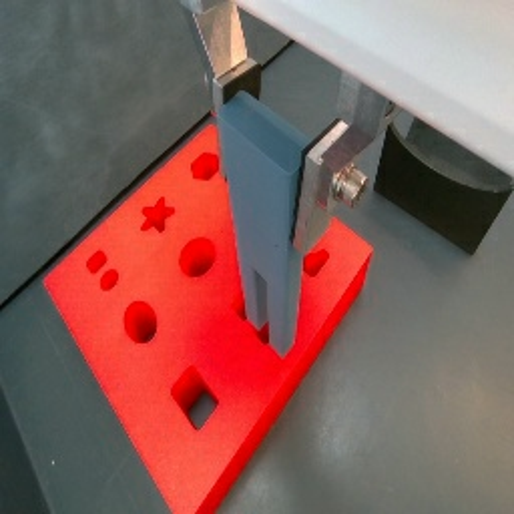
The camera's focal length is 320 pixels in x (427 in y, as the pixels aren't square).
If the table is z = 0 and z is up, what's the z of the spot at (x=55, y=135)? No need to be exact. 69 mm
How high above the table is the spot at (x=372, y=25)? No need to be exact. 253 mm
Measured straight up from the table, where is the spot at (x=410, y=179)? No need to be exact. 35 mm
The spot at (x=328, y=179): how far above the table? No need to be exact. 212 mm
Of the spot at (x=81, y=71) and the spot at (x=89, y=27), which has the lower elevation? The spot at (x=81, y=71)
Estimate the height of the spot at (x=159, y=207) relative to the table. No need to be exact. 42 mm
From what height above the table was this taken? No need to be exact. 289 mm
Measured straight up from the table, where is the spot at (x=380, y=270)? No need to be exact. 0 mm
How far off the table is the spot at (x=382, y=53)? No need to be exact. 251 mm
